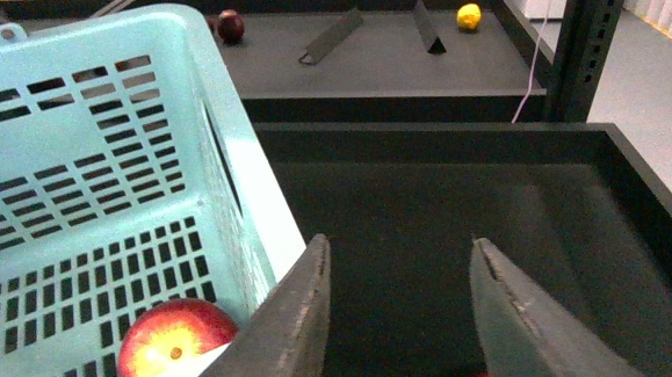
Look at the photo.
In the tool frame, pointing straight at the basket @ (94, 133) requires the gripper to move down.
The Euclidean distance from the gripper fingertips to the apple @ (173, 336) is 24.6 centimetres.
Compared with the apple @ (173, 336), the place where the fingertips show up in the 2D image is higher.
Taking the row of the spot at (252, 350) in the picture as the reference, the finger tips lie above it.
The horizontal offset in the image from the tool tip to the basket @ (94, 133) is 22.1 centimetres left.
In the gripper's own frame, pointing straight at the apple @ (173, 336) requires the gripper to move down.
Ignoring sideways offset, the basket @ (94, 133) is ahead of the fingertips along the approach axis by 24.5 centimetres.
